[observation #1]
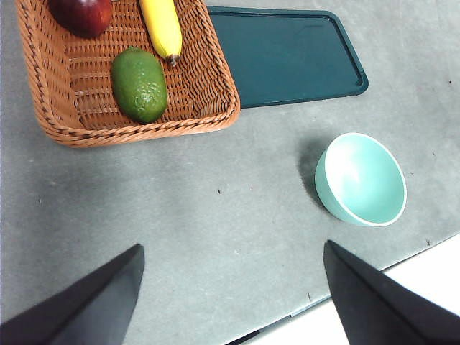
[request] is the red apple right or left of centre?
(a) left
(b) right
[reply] (a) left
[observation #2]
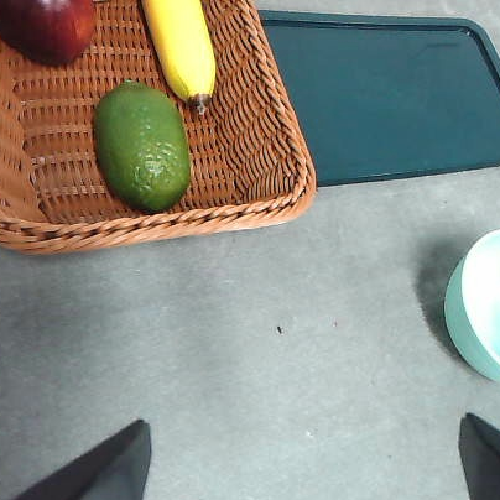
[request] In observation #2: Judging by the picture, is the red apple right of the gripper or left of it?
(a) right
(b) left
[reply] (b) left
